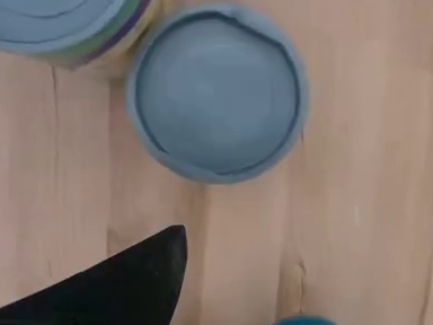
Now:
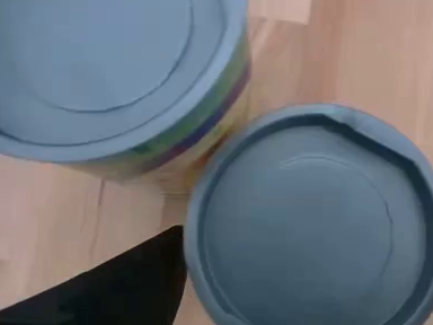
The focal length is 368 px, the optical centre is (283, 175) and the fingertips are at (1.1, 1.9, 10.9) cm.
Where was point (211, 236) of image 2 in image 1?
[146, 105]
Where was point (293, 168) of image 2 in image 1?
[201, 54]
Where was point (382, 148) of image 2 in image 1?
[260, 34]
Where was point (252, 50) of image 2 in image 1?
out of view
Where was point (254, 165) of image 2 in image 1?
[171, 50]
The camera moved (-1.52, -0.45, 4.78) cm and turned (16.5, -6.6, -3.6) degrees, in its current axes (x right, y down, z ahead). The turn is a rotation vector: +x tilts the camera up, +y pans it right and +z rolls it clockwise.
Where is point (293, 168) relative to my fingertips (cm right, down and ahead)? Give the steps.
In image 1: (201, 54)
Lens distortion: small
With the camera's turn undone = (201, 54) rotated by (-16.5, 6.6, 3.6) degrees = (252, 162)
Parallax in x = 252 - 293 = -41 px
Pixels from centre = 252 - 283 = -31 px
Depth = (focal length × move right - pixels from centre × move ahead) / parallax = (368 × (-1.52) - (-31) × 4.78) / (-41) = (-559.36 - (-148.18)) / (-41) = -411.18 / (-41) = 10.0 cm
Right of the camera = (x - centre x) × depth / focal length = (293 - 283) × 10.0 / 368 = 0.3 cm
Down from the camera = (y - centre y) × depth / focal length = (168 - 175) × 10.0 / 368 = -0.2 cm
From the fingertips = (right, down, depth) - fingertips = (0.3, -0.2, 10.0) - (1.1, 1.9, 10.9) = (-0.8, -2.1, -0.9) cm
Between the fingers? no
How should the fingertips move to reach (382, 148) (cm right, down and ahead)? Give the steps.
In image 1: (260, 34)
Lens distortion: small
With the camera's turn undone = (260, 34) rotated by (-16.5, 6.6, 3.6) degrees = (308, 146)
Parallax in x = 308 - 382 = -74 px
Pixels from centre = 308 - 283 = 25 px
Depth = (focal length × move right - pixels from centre × move ahead) / parallax = (368 × (-1.52) - 25 × 4.78) / (-74) = (-559.36 - 119.5) / (-74) = -678.86 / (-74) = 9.2 cm
Right of the camera = (x - centre x) × depth / focal length = (382 - 283) × 9.2 / 368 = 2.5 cm
Down from the camera = (y - centre y) × depth / focal length = (148 - 175) × 9.2 / 368 = -0.7 cm
From the fingertips = (right, down, depth) - fingertips = (2.5, -0.7, 9.2) - (1.1, 1.9, 10.9) = (1.4, -2.6, -1.7) cm
Between the fingers? no
